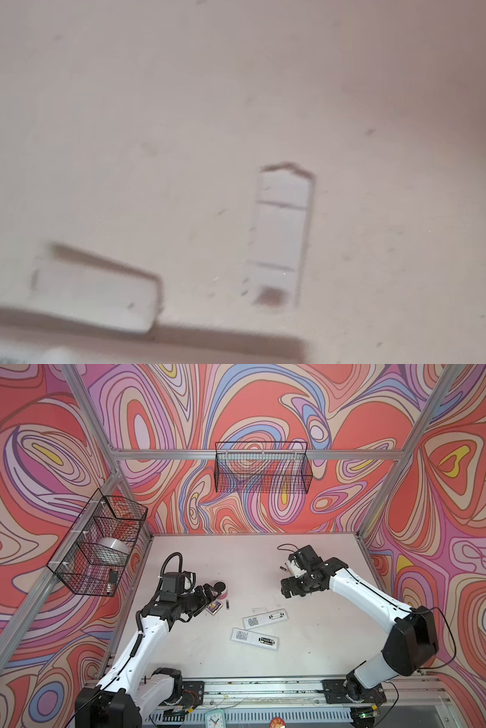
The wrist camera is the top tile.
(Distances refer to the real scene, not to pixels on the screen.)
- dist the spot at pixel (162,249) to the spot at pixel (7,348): 0.08m
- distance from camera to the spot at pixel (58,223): 0.25m
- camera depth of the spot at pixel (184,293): 0.24m
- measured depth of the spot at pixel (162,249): 0.24m
